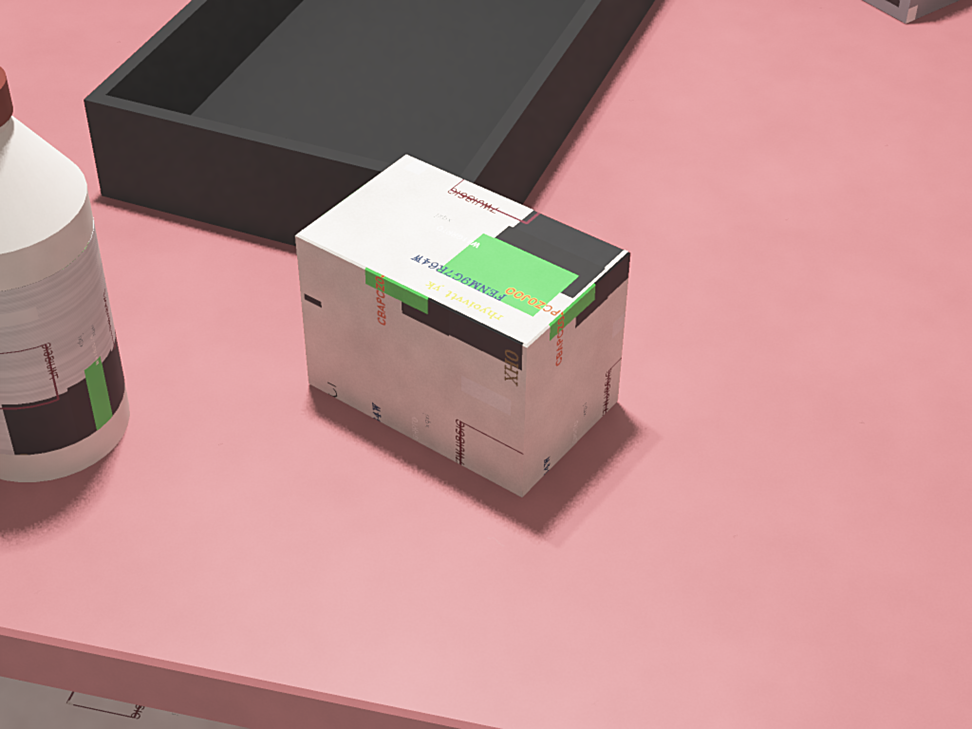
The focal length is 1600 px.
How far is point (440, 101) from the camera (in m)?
0.828
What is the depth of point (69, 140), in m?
0.803
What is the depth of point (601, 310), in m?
0.610
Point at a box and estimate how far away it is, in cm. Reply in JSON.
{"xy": [463, 320], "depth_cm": 58.3}
